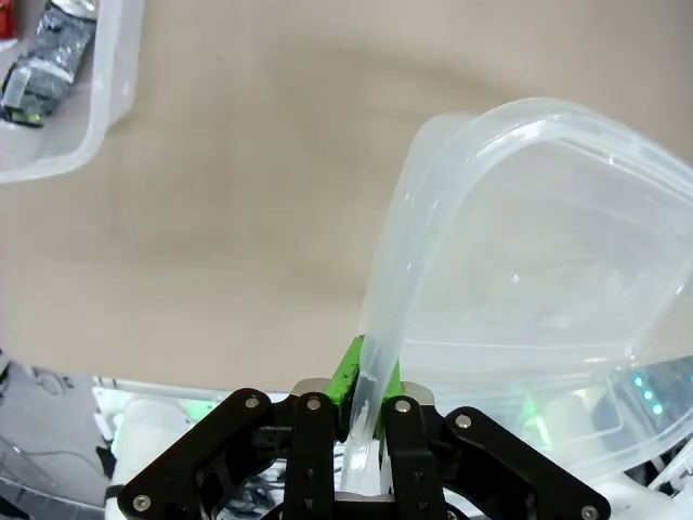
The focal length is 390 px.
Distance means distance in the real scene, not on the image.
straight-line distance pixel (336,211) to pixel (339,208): 0.4 centimeters
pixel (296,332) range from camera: 38.3 centimeters
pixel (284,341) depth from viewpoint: 38.8 centimeters
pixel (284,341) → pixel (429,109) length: 25.7 centimeters
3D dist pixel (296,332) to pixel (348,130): 19.9 centimeters
